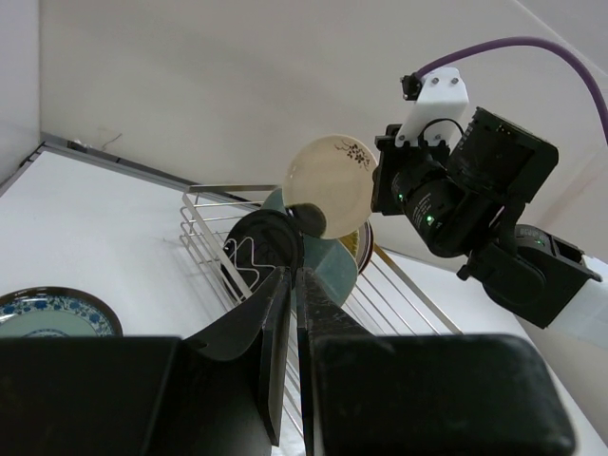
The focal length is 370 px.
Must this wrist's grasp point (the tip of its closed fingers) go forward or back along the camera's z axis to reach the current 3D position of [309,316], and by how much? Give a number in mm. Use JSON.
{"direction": "back", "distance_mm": 57}

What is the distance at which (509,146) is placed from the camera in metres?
0.247

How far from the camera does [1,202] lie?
1.709ft

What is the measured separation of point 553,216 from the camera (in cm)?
96.7

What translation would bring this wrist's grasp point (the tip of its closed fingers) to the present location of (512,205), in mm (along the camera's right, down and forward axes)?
(149, -36, 107)

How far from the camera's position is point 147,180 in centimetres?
71.5

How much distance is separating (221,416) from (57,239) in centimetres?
57.1

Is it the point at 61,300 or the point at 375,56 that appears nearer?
the point at 61,300

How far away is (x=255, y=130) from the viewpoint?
2.390ft

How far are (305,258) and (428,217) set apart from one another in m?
0.262

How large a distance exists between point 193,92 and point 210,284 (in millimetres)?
349

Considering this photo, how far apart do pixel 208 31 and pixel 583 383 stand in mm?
1037

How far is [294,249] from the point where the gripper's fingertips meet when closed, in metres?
0.386

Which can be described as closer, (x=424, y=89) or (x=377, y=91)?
(x=424, y=89)

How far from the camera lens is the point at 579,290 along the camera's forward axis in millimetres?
271

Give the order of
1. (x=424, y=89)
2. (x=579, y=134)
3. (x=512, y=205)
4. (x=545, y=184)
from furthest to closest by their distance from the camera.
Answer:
1. (x=545, y=184)
2. (x=579, y=134)
3. (x=424, y=89)
4. (x=512, y=205)

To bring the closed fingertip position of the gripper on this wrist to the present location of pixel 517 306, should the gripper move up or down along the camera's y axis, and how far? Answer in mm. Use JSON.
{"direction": "down", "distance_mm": 40}

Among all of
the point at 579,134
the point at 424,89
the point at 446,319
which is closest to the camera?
the point at 424,89

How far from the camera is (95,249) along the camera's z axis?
53.4 cm

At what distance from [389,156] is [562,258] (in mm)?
173

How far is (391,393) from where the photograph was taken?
0.031 metres

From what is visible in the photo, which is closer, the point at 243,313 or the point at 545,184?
the point at 243,313

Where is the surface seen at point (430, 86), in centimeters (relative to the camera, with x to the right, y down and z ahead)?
(11.1, -13.2, 33.2)

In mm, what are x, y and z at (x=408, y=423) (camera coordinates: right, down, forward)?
(8, 15, 30)

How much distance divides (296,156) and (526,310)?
364mm

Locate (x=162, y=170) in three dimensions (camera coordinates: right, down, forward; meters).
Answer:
(-0.292, -0.128, 0.751)

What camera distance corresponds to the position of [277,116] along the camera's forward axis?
71.9 cm
